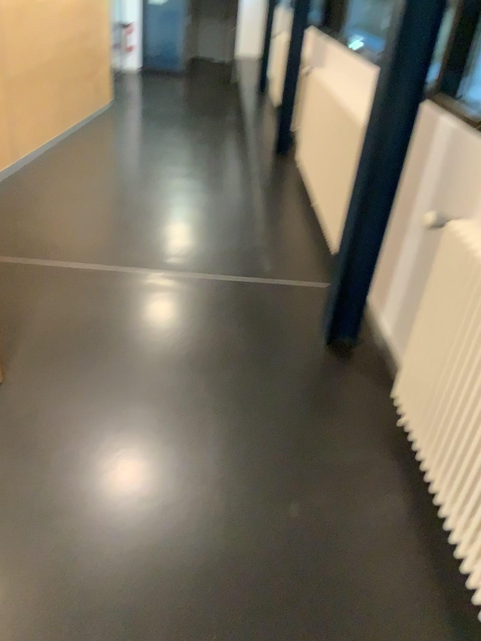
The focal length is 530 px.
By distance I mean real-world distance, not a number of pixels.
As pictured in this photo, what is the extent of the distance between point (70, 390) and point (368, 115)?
5.20 ft

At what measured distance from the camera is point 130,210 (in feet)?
12.9

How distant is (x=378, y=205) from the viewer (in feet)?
7.37

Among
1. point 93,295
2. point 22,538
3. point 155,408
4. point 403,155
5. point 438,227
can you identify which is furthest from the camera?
point 93,295

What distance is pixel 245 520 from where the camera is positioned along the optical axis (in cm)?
168

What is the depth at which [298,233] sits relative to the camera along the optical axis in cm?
368

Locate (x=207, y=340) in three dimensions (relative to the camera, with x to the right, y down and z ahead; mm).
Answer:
(-149, 127, 2512)

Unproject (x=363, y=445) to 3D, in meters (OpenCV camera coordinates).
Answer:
(0.47, 0.50, 2.01)

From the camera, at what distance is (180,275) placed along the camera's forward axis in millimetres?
3029

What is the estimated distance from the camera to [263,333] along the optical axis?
8.57ft

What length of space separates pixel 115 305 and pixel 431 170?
1.59 m

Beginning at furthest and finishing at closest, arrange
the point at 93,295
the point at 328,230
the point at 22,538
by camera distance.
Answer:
the point at 328,230
the point at 93,295
the point at 22,538

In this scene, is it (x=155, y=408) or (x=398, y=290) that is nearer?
(x=155, y=408)

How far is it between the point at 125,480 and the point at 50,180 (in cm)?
339

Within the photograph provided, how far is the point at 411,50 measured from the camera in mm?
1951

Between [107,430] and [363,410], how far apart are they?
1.02 meters

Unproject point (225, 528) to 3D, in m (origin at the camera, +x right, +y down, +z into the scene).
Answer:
(-0.04, 0.67, 1.65)

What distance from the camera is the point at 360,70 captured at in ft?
10.4

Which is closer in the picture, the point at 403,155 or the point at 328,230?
the point at 403,155

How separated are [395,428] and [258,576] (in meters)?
0.84

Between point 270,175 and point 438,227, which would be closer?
point 438,227

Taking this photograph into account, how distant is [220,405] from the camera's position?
2133 millimetres

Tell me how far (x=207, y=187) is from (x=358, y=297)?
2469 millimetres
